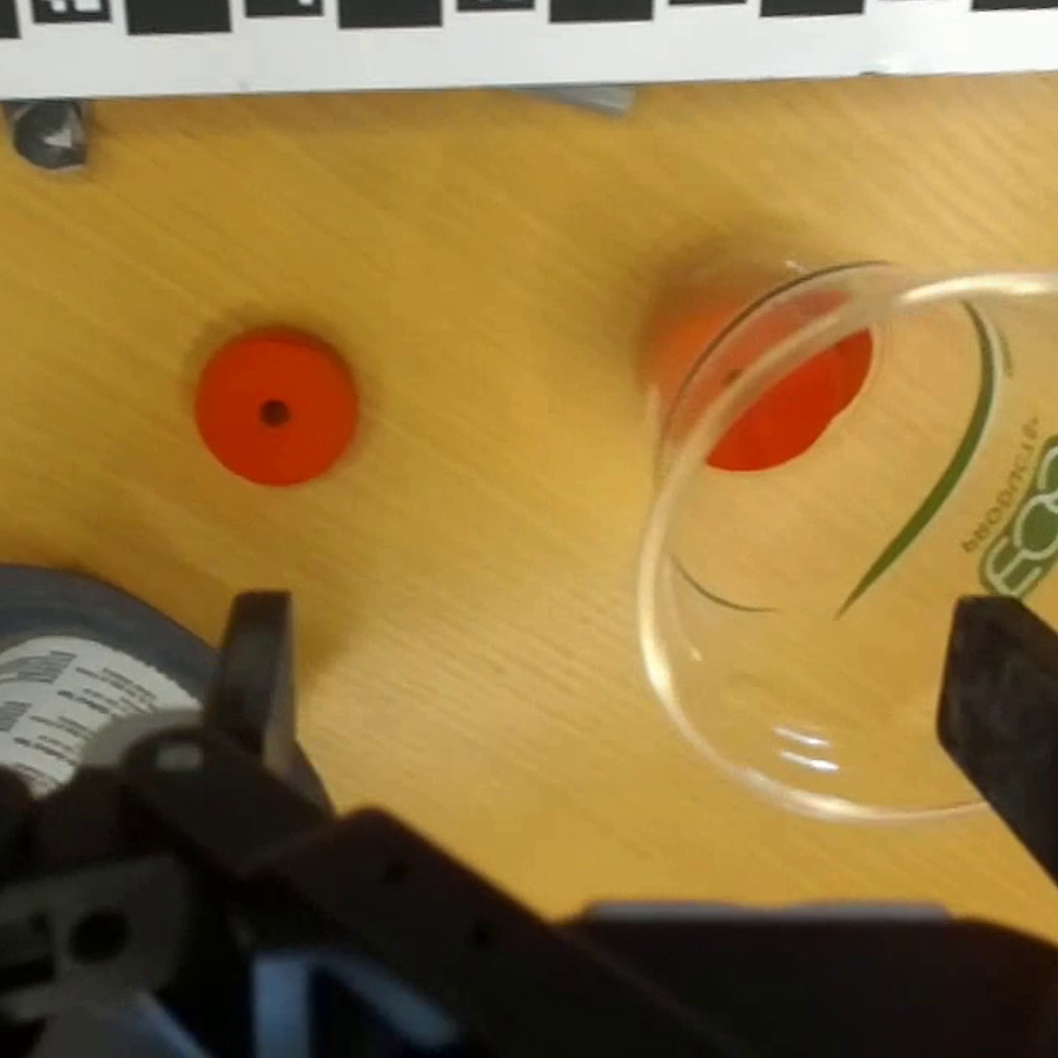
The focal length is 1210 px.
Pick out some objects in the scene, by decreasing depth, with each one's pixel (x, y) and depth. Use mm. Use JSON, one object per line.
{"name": "red disc", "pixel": [277, 408], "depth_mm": 279}
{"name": "red disc", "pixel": [785, 421], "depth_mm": 269}

